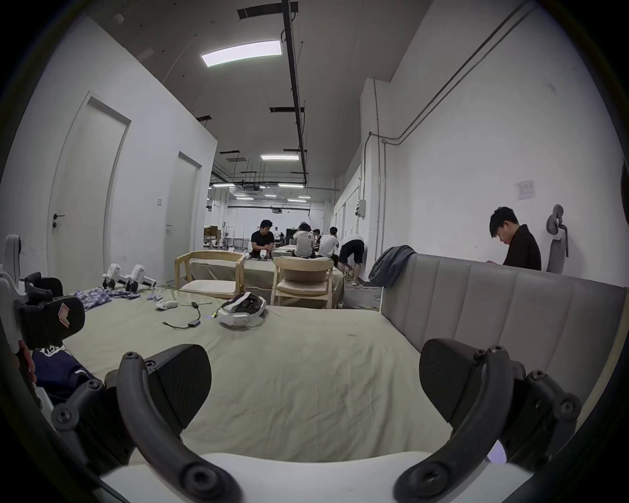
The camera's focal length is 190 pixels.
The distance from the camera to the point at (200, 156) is 3081 mm.
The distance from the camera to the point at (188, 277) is 1440 mm.
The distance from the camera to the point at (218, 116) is 4970 mm.
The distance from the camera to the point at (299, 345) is 647 mm.
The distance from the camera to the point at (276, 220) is 7243 mm.
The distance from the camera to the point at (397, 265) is 812 mm.
